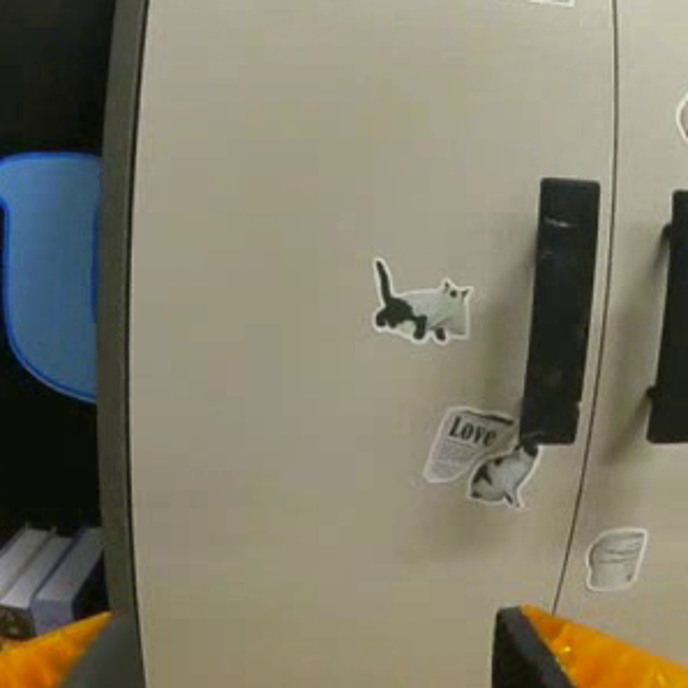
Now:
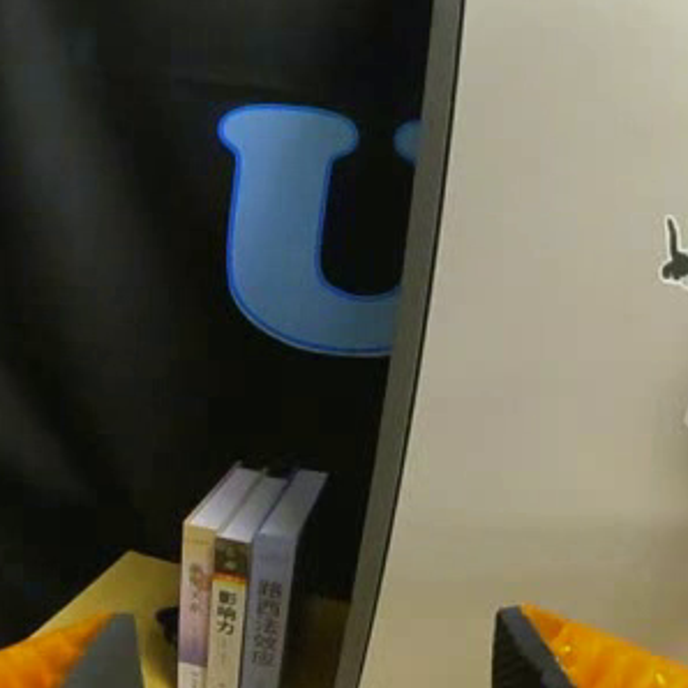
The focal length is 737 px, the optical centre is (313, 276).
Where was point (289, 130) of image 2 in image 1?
[52, 178]
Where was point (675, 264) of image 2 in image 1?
[389, 310]
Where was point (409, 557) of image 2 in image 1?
[163, 623]
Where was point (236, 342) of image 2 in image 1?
[23, 397]
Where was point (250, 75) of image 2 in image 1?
[15, 123]
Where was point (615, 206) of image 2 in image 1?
[320, 247]
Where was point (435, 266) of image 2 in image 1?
[128, 327]
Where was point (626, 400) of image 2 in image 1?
[355, 455]
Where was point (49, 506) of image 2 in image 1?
out of view
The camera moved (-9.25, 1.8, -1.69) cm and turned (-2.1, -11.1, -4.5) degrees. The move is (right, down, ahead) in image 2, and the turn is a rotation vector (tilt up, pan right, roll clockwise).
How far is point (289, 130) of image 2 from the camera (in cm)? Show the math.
In image 1: (52, 178)
Lens distortion: too large to triangulate
Depth ≈ 80.5 cm
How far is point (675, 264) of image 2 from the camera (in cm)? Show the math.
In image 1: (389, 310)
Lens distortion: too large to triangulate
Depth ≈ 37.7 cm
